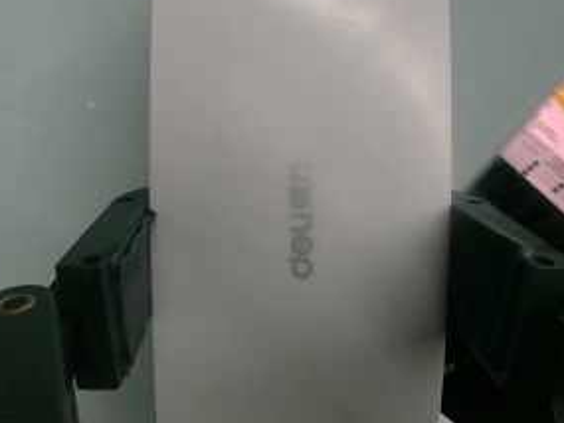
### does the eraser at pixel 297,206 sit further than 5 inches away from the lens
No

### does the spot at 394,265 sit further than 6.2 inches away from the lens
No

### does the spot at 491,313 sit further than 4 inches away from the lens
No

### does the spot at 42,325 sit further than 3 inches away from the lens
No

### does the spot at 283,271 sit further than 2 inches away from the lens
Yes

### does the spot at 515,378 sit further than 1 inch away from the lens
Yes

